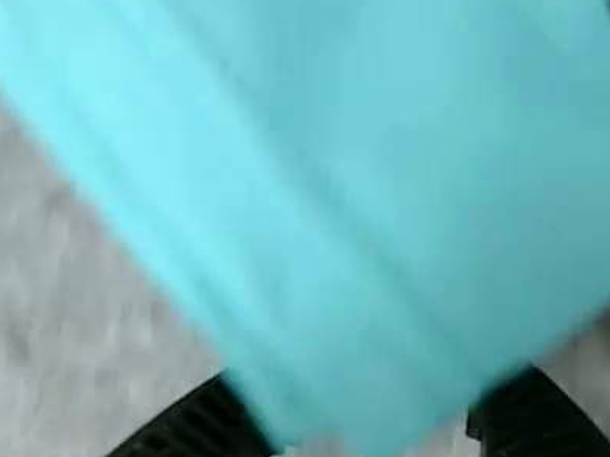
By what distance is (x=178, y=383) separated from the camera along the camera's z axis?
0.141 meters

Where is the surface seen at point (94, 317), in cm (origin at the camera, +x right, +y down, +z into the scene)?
(-4.1, 1.7, 13.9)

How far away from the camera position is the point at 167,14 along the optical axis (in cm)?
10.7

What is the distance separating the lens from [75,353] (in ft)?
0.461

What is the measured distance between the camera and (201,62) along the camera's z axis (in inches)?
4.24

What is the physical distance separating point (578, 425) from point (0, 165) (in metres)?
0.109

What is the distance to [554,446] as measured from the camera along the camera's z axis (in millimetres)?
95

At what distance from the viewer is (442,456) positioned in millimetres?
143

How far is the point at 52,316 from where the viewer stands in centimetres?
13.9

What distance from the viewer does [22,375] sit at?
0.142 meters

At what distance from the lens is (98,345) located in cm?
14.0

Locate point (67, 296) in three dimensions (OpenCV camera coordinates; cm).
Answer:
(-4.6, 1.3, 13.8)

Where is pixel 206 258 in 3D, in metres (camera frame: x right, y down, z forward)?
(-0.016, 0.005, 0.112)

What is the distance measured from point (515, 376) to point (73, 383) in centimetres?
8.5
